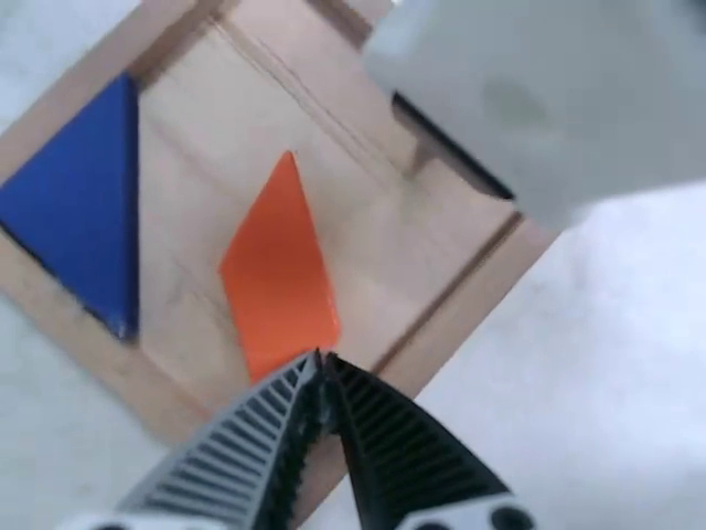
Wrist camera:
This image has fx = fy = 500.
- range the spot at pixel x=426, y=150 to the spot at pixel x=626, y=494 (cm): 10.7
- range to the spot at pixel x=626, y=494 (cm): 13.5
- lens-to-spot at pixel x=14, y=88 distance (cm): 13.4
- the spot at pixel x=348, y=409 distance from lens (cm): 10.3
- nearer of the spot at pixel x=288, y=485 and the spot at pixel x=446, y=176: spot at pixel x=288, y=485
- range the spot at pixel x=591, y=507 to the spot at pixel x=14, y=88 (cm): 19.2
- range the spot at pixel x=348, y=409 to the spot at pixel x=446, y=176 (cm): 6.8
